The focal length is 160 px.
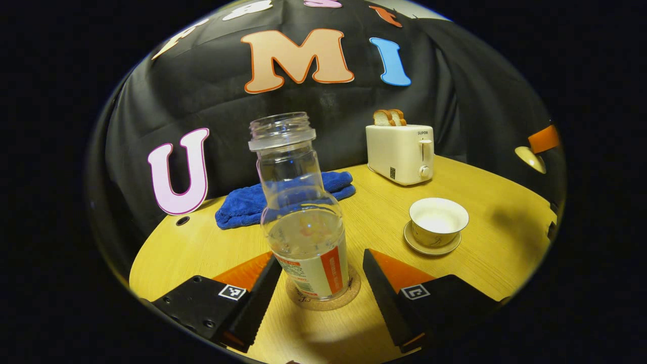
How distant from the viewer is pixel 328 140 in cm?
51.1

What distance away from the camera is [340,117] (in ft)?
1.59

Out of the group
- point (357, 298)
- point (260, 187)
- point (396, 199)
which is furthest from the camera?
point (260, 187)

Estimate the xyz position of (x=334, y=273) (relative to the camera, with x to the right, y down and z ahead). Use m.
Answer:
(0.009, 0.076, 0.105)

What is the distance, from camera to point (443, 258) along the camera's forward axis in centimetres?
14.9

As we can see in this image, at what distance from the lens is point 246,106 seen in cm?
38.1

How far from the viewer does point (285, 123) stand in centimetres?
7.5

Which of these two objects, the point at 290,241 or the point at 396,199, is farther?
the point at 396,199

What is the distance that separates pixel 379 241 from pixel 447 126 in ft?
2.18

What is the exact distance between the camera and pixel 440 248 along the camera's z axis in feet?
0.51

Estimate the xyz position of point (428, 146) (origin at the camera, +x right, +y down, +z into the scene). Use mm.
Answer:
(254, -105, 320)

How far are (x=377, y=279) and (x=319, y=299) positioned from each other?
0.07 m

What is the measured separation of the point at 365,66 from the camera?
0.40 meters

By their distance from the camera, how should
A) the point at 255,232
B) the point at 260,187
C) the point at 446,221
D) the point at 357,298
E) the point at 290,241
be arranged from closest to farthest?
the point at 290,241 < the point at 357,298 < the point at 446,221 < the point at 255,232 < the point at 260,187

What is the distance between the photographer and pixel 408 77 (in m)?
0.43

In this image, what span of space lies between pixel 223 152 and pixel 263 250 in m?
0.36

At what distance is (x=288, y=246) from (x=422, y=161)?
0.38 meters

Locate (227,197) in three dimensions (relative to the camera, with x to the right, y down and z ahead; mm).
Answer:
(-227, 36, 337)

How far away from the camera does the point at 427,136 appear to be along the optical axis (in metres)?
0.32

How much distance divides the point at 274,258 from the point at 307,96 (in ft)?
1.57

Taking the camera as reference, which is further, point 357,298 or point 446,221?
point 446,221

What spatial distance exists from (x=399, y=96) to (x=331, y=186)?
474 mm

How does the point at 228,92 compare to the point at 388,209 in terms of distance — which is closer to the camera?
the point at 388,209
